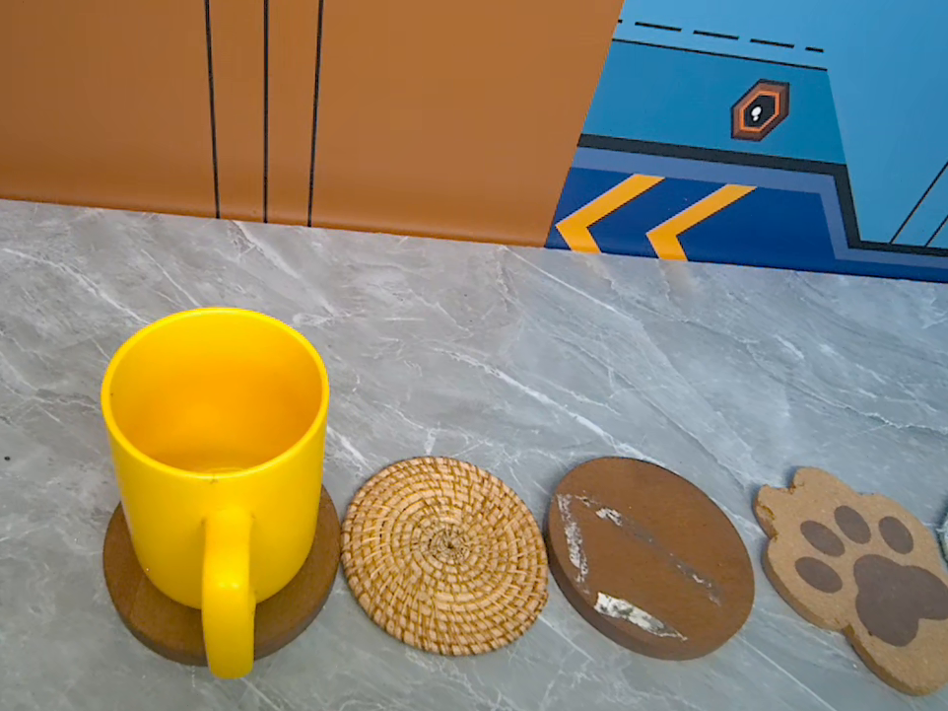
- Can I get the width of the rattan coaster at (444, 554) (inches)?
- Approximately 4.1 in.
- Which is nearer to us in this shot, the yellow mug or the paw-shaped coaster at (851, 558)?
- Closer: the yellow mug
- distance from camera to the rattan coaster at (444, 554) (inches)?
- About 13.1 in from the camera.
